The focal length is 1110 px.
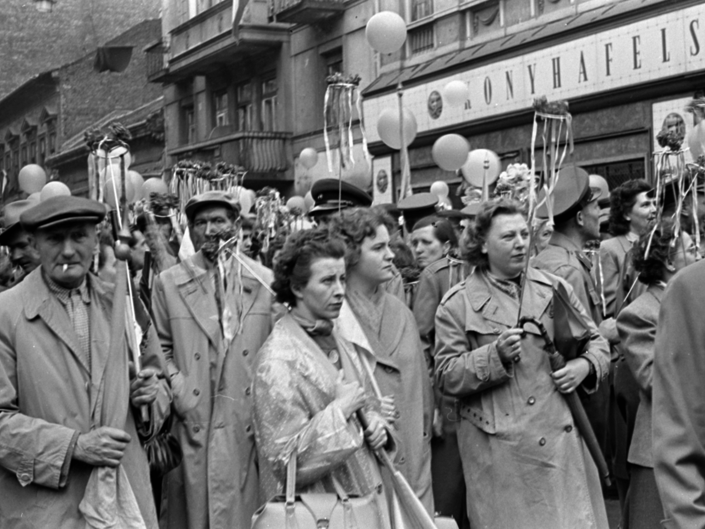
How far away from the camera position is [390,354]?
516 cm

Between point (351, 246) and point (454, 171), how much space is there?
1291 centimetres

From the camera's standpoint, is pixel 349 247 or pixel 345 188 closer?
pixel 349 247

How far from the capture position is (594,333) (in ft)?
16.7

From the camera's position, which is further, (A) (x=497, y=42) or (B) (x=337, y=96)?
(A) (x=497, y=42)

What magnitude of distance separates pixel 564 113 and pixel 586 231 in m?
1.27

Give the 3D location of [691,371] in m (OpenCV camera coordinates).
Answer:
(0.84, 0.26, 2.74)

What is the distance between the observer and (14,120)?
166ft

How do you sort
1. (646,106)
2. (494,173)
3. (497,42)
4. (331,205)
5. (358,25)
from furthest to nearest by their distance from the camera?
(358,25) > (497,42) > (646,106) > (494,173) > (331,205)

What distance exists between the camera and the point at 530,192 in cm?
544

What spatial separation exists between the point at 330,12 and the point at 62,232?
1883 cm

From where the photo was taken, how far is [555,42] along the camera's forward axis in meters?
15.4

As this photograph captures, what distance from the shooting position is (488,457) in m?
5.02

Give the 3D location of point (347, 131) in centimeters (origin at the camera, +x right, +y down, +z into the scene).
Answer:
(-4, -120, 999)

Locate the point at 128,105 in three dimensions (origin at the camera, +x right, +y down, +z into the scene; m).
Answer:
(-8.74, -6.19, 43.42)

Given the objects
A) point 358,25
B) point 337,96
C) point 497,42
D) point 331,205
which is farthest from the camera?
point 358,25

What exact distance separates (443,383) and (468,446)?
0.33 metres

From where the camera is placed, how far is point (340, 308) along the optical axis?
4539mm

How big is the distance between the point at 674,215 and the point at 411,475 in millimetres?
1837

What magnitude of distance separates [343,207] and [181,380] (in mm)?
1643

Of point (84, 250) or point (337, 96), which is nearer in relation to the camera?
point (84, 250)

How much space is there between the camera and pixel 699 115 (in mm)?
10054

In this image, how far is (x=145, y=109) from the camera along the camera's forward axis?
126ft
